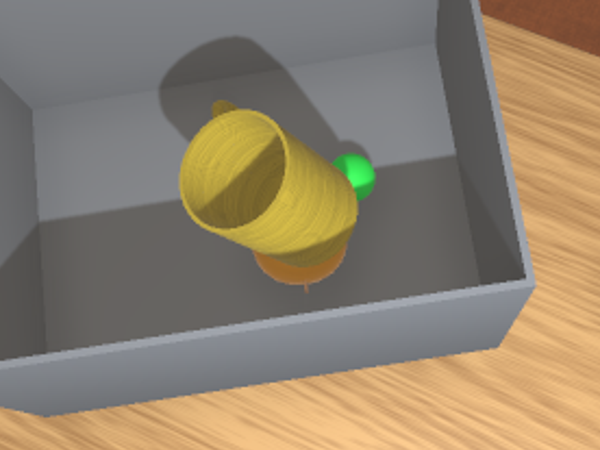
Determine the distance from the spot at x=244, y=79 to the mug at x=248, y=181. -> Roughly 18.6 centimeters in a straight line.
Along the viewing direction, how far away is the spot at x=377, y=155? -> Estimated at 77.2 centimeters.
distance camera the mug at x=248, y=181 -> Its depth is about 66.0 centimeters.
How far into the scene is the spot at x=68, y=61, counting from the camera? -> Maybe 75.8 centimeters.
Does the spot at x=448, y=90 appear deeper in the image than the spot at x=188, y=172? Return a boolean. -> True
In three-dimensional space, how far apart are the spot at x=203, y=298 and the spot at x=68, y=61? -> approx 23.7 centimeters
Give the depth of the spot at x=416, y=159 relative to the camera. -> 76.6 centimeters, roughly.
